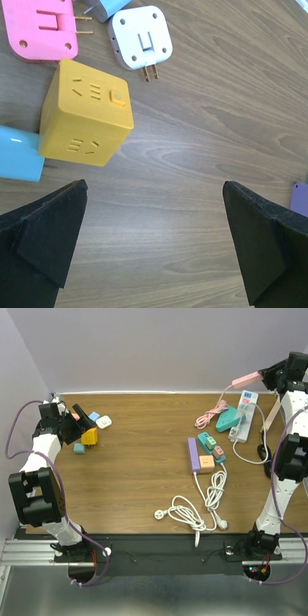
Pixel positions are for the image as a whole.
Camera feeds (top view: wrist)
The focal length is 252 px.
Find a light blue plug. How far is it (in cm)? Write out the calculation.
Pixel: (12, 154)
Edges: (10, 178), (21, 130)
Apparent span = √((21 − 10)² + (178 − 130)²) = 49 px
Real span ≈ 4.0 cm
Depth = focal length × real span ÷ apparent span = 252 × 4.0 ÷ 49 = 20.6 cm
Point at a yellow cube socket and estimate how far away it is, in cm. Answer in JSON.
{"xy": [87, 112], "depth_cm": 17.8}
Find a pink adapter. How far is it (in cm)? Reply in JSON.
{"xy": [42, 29], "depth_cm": 21.4}
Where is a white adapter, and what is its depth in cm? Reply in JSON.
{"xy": [142, 38], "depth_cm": 26.2}
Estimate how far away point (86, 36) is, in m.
0.247
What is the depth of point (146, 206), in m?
0.308
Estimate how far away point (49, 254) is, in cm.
10.3
